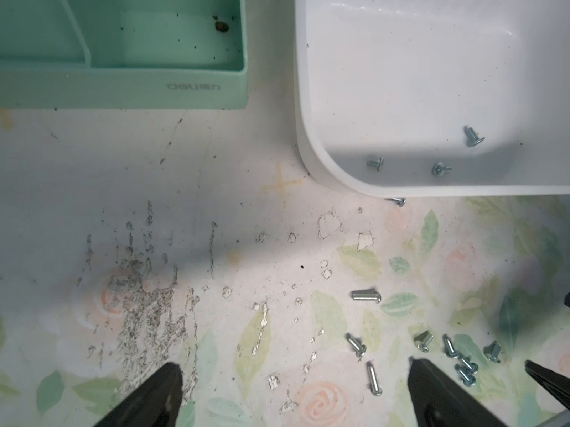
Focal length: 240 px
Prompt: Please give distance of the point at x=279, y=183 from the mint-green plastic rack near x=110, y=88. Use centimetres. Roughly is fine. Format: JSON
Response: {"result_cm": 12}

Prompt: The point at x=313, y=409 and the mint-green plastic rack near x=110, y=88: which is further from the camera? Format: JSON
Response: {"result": "point at x=313, y=409"}

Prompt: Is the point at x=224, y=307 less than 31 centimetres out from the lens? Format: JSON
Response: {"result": true}

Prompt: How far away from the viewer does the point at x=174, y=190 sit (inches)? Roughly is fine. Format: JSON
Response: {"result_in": 7}

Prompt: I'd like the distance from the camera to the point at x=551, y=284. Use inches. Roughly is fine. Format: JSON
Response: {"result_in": 9}

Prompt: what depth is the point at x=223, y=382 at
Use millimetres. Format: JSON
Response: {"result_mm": 183}

